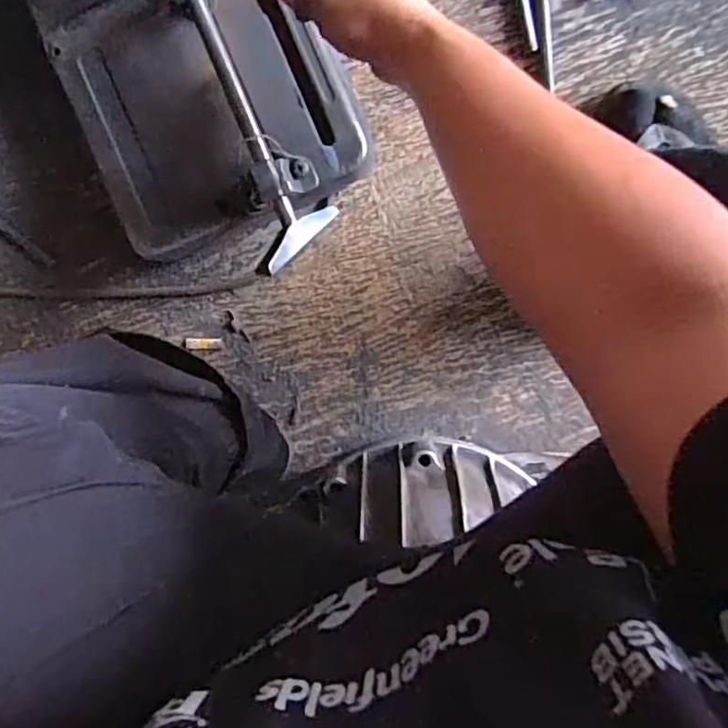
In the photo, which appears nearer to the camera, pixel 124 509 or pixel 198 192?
pixel 124 509

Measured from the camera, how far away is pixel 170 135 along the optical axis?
1.858 ft

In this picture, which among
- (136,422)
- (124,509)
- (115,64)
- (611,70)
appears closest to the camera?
(124,509)

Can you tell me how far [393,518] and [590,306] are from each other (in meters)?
0.375

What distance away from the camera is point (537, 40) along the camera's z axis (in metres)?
0.586

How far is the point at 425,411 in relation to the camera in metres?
0.687

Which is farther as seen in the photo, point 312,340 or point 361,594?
point 312,340

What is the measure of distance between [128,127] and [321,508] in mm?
429

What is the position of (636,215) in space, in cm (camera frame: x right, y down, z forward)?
(11.4, -6.5, 26.9)

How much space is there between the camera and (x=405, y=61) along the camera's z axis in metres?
0.358

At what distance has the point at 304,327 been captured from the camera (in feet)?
2.205

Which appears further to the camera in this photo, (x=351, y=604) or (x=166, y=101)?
(x=166, y=101)

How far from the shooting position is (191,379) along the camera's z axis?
539 millimetres

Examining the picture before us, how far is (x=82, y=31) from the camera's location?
0.529 meters

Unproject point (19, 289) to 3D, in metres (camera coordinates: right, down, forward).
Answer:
(-0.397, -0.085, 0.671)

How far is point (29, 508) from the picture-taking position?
310 mm

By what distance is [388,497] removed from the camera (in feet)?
2.055

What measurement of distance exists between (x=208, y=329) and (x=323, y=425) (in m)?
0.164

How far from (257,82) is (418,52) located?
247mm

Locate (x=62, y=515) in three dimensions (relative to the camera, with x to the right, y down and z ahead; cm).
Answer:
(-15.8, 7.8, 32.3)

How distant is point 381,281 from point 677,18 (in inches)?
15.04

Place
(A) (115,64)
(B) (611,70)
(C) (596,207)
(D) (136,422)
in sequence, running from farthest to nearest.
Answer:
1. (B) (611,70)
2. (A) (115,64)
3. (D) (136,422)
4. (C) (596,207)

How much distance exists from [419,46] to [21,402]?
1.057 feet
